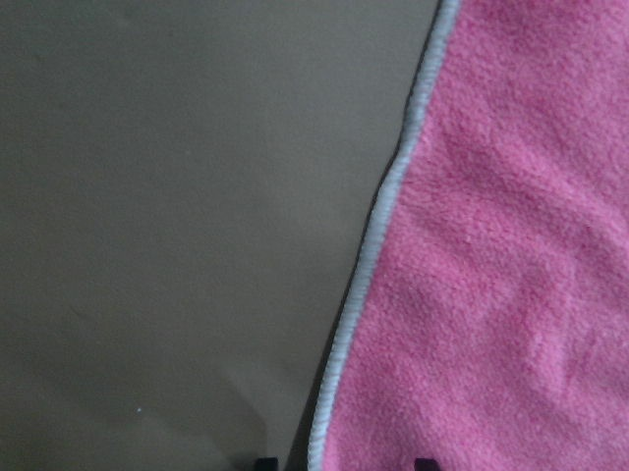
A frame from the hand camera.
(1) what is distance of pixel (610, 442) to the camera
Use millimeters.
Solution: approx. 170 mm
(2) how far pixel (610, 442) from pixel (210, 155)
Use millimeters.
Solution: approx. 180 mm
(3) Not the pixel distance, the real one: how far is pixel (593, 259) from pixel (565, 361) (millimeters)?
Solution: approx. 38 mm
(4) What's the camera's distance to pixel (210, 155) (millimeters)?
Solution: approx. 152 mm
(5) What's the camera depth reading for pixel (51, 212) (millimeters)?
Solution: approx. 150 mm
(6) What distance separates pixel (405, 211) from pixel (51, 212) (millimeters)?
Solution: approx. 118 mm
